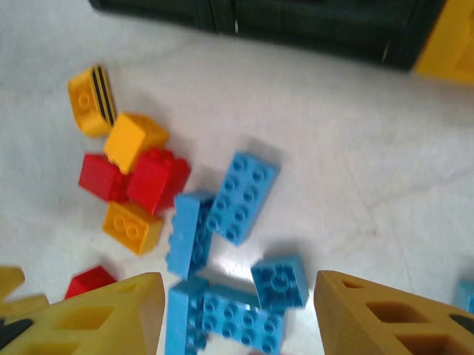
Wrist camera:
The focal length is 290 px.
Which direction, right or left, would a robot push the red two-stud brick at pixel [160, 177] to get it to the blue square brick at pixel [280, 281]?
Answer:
Right.
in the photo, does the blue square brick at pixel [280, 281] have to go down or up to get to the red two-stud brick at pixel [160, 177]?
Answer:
Up.
